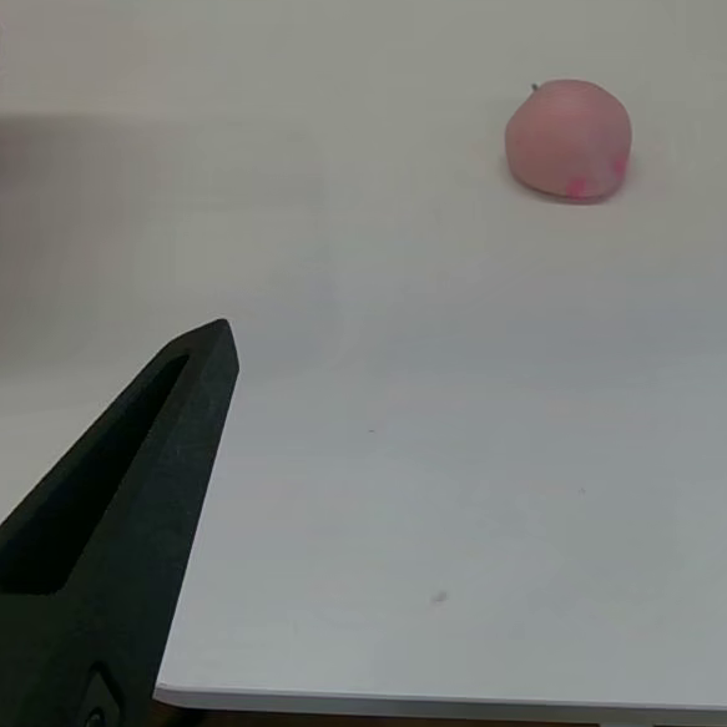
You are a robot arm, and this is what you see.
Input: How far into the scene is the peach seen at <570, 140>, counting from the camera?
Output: 395 mm.
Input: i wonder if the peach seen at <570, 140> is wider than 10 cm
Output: No.
